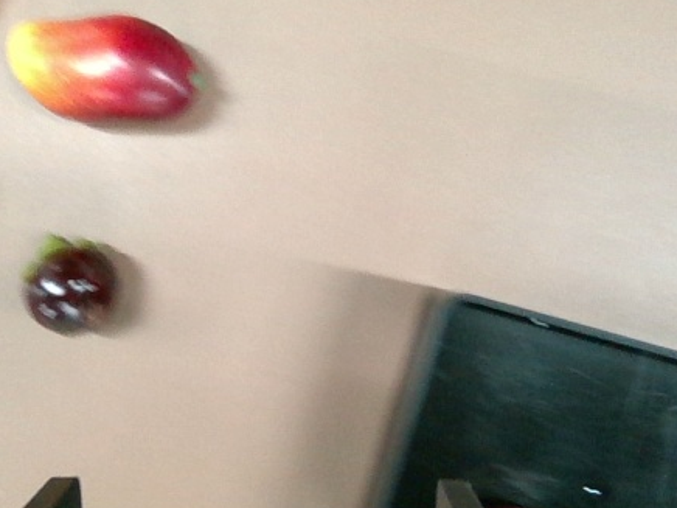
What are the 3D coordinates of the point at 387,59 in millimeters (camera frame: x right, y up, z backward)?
(32, 128, -406)

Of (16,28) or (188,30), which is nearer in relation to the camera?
(16,28)

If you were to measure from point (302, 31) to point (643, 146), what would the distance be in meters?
0.237

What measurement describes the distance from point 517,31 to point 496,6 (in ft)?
0.070

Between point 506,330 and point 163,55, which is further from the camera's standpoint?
point 506,330

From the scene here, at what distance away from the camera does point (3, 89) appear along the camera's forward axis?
410mm

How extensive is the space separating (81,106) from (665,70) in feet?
1.218

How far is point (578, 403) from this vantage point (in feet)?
1.380

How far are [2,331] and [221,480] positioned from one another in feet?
0.640

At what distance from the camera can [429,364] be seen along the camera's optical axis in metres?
0.421

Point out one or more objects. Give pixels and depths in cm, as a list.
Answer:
- box [635,418]: 42.1 cm
- small dark maroon fruit [70,286]: 36.8 cm
- red-yellow oval fruit [103,64]: 35.2 cm

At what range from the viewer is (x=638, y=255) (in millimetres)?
416

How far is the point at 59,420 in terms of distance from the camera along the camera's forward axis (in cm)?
42.7

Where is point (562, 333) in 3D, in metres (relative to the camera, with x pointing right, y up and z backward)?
(0.152, -0.054, -0.418)

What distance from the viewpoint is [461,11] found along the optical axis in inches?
15.90

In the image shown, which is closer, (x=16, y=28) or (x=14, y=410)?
(x=16, y=28)

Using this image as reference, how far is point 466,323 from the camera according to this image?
16.45 inches

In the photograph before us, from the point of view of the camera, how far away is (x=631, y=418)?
421 mm
